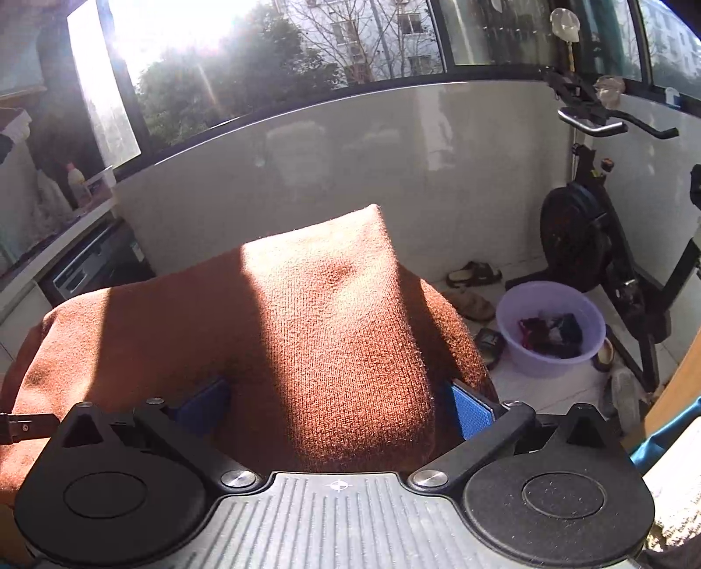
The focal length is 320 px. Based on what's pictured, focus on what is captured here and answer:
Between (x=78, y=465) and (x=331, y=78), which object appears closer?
(x=78, y=465)

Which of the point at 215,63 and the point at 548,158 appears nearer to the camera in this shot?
the point at 215,63

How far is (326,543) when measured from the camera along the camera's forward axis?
42 mm

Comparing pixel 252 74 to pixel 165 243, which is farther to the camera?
pixel 165 243

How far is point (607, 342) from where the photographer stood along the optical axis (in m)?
0.987

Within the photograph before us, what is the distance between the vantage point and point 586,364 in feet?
3.352

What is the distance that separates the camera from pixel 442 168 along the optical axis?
4.385ft

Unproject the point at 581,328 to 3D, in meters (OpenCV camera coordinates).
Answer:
(1.009, 0.096, 1.059)

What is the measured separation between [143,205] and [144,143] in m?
0.314

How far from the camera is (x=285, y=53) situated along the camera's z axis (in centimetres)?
109.0

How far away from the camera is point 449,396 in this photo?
0.399 ft

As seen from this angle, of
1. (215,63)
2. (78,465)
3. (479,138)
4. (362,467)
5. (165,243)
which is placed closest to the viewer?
(78,465)

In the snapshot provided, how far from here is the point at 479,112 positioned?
1171mm

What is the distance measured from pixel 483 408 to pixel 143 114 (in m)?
1.714

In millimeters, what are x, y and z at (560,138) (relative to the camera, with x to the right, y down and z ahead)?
(1130, -831, 1191)

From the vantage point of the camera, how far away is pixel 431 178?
53.73 inches

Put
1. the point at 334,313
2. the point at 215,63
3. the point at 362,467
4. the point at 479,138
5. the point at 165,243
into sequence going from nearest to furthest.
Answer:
the point at 362,467 → the point at 334,313 → the point at 215,63 → the point at 479,138 → the point at 165,243

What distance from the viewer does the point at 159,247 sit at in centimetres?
144.2

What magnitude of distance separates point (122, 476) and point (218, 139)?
144.6 cm

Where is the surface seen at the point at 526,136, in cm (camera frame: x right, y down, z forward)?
(91.6, -80.2, 121.3)

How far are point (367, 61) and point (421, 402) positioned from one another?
4.899ft

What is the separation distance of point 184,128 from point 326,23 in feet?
2.601

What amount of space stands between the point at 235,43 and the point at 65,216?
1193mm
